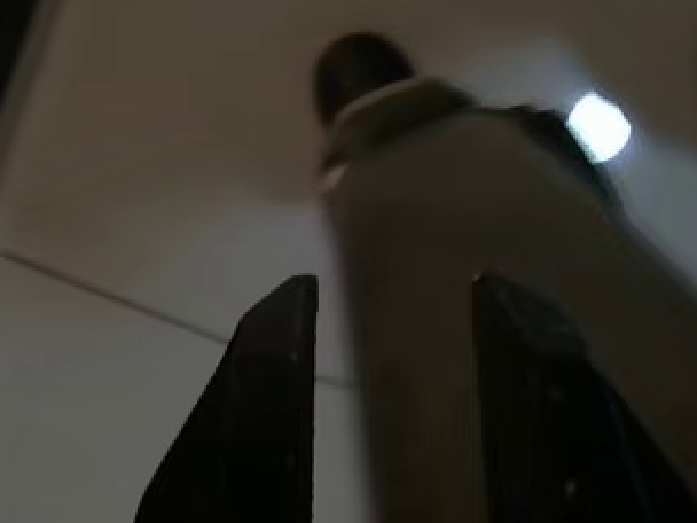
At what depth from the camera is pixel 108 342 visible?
0.618 meters

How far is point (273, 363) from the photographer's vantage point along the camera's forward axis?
91 millimetres

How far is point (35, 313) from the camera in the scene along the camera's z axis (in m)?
0.610

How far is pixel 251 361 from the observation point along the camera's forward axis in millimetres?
91

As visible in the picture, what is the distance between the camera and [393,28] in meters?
0.572

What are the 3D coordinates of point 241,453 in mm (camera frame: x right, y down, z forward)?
(-9, 16, 81)

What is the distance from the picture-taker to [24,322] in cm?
61.2

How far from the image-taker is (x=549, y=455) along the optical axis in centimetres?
8.3

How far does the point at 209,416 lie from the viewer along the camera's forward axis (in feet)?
0.278

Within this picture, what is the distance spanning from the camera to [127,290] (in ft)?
1.995
